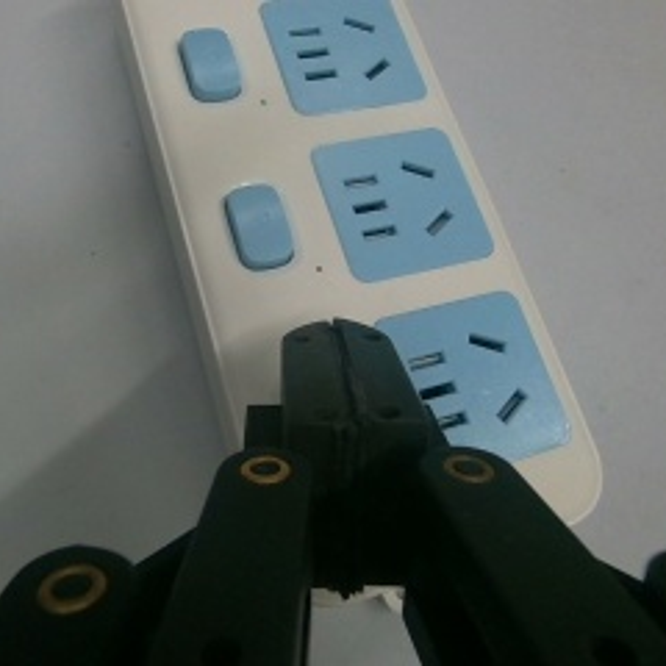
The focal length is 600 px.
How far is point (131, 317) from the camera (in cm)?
14.7
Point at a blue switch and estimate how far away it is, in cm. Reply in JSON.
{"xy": [259, 228], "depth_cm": 12.9}
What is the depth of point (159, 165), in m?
0.134
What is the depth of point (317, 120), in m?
0.140
